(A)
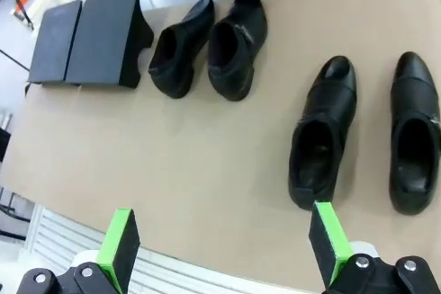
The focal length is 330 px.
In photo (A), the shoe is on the right.
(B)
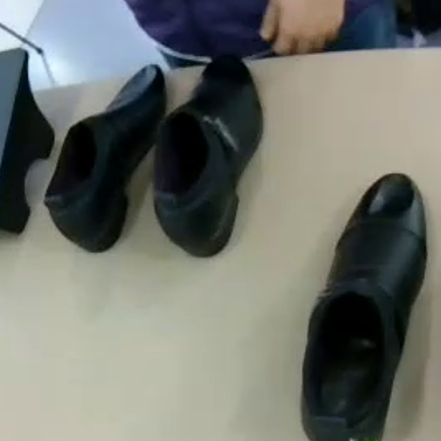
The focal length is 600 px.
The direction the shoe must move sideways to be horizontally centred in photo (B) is left.
